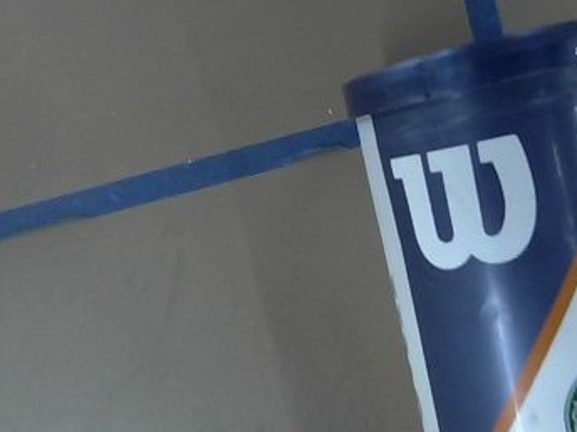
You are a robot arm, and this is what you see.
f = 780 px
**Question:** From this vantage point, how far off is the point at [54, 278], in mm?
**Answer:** around 272 millimetres

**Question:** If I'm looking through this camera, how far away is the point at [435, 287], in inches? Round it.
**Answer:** around 8 inches

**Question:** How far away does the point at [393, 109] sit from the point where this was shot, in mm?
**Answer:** around 202 millimetres

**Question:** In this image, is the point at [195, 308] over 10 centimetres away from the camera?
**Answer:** yes

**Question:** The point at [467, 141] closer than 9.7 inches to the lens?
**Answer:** yes

